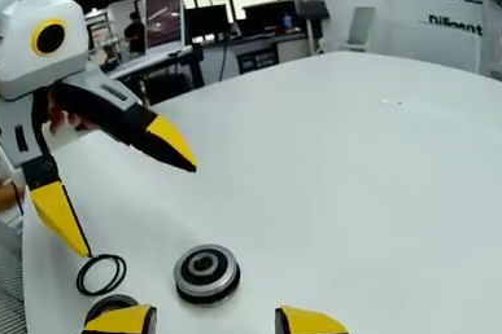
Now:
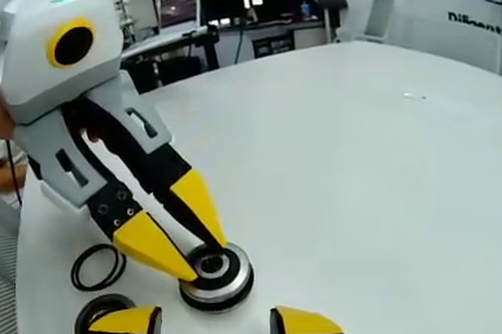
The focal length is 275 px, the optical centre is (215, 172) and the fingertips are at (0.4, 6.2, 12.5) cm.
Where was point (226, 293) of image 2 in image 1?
[215, 287]
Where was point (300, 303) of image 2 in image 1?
[302, 303]
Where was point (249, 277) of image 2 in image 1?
[236, 273]
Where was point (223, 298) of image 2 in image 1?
[214, 292]
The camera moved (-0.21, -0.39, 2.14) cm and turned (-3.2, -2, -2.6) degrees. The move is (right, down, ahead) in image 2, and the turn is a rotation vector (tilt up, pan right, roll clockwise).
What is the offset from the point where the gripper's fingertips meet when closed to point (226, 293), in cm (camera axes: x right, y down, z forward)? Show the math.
Same point in image 1: (215, 287)
Lens distortion: small
With the camera's turn undone = (215, 287) rotated by (3.2, 2, 2.6) degrees = (220, 269)
Parallax in y = 269 - 293 = -24 px
Pixels from centre = 269 - 172 = 97 px
Depth = (focal length · move down - pixels from centre · move ahead) / parallax = (275 · (-0.39) - 97 · 2.14) / (-24) = (-107.25 - 207.58) / (-24) = -314.83 / (-24) = 13.1 cm
Right of the camera ≈ 0.5 cm
Down from the camera ≈ 6.2 cm
From the fingertips = (right, down, depth) - fingertips = (0.5, 6.2, 13.1) - (0.4, 6.2, 12.5) = (0.1, 0.0, 0.6) cm
Between the fingers? maybe
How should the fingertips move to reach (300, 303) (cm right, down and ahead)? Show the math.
Same point in image 1: (302, 303)
Lens distortion: too large to triangulate
Estimated depth ≈ 13.8 cm
Right of the camera ≈ 4.8 cm
Down from the camera ≈ 7.5 cm
From the fingertips = (right, down, depth) - fingertips = (4.8, 7.5, 13.8) - (0.4, 6.2, 12.5) = (4.4, 1.3, 1.3) cm
Between the fingers? maybe
